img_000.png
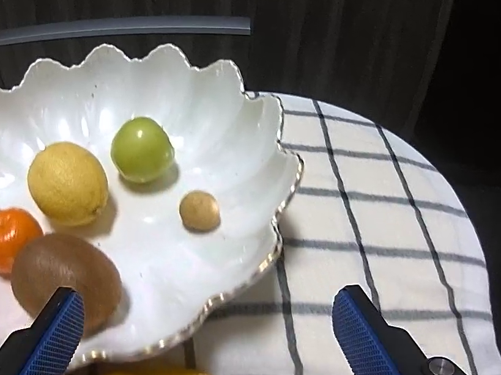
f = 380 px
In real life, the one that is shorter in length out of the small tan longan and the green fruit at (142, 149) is the small tan longan.
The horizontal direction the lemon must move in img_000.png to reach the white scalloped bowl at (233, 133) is right.
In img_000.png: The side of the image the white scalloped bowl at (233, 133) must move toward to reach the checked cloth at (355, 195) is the right.
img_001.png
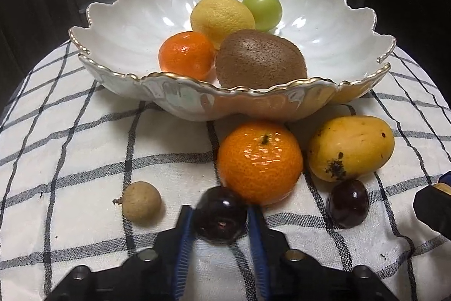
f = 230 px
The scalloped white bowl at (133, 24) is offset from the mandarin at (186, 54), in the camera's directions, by 7.2 centimetres left, 7.0 centimetres up and 5.7 centimetres forward.
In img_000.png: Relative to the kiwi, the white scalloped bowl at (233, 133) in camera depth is farther.
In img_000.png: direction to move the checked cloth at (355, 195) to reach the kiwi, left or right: left
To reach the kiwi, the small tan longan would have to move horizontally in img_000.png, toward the left.
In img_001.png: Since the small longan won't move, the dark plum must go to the left in the image to meet it.
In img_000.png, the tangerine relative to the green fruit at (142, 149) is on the left.
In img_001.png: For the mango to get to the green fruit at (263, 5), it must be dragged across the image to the left.
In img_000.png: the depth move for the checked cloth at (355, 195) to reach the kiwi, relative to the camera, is closer
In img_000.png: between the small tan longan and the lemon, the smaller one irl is the small tan longan.
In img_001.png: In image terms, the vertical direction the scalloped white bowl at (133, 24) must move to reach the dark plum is down.
